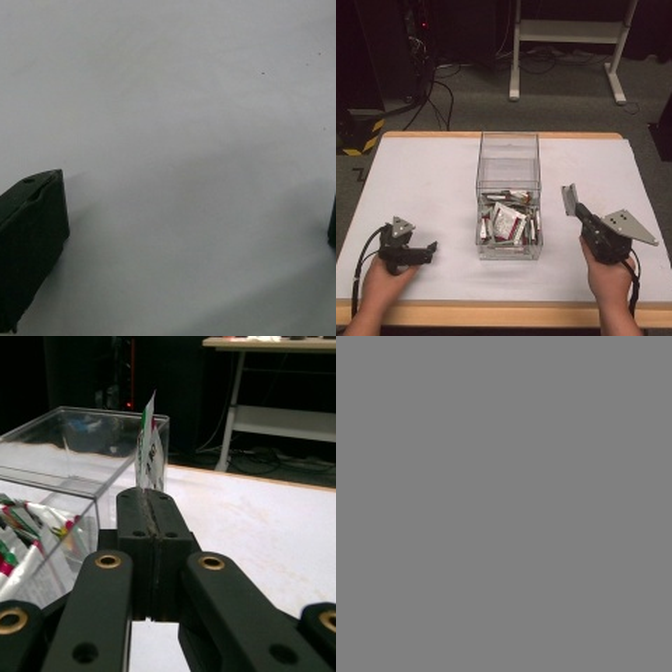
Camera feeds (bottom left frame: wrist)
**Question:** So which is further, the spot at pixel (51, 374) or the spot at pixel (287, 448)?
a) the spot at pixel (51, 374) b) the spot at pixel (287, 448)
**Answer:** b)

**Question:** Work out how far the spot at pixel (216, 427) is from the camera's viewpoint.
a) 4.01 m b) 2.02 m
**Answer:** b)

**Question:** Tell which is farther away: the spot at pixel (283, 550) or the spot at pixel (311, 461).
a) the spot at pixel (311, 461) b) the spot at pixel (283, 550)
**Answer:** a)

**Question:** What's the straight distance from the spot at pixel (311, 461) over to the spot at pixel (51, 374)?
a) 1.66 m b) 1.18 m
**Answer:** a)

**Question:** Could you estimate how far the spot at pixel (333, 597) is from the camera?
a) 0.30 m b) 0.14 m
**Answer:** a)

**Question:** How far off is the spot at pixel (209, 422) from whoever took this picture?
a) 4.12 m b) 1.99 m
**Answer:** b)

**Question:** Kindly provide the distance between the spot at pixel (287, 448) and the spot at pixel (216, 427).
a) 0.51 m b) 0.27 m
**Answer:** a)

